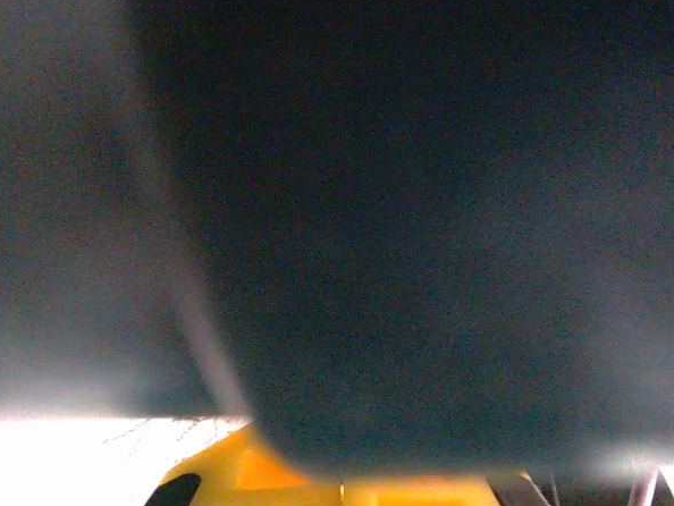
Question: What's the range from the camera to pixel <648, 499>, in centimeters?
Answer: Roughly 20.3 cm.

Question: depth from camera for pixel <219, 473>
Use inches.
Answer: Somewhere near 2.5 in.

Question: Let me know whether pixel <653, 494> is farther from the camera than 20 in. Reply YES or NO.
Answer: NO

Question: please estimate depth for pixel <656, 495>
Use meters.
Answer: About 0.206 m.

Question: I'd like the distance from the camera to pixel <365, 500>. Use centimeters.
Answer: 5.6 cm or so.

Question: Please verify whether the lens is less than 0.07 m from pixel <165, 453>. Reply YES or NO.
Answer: NO

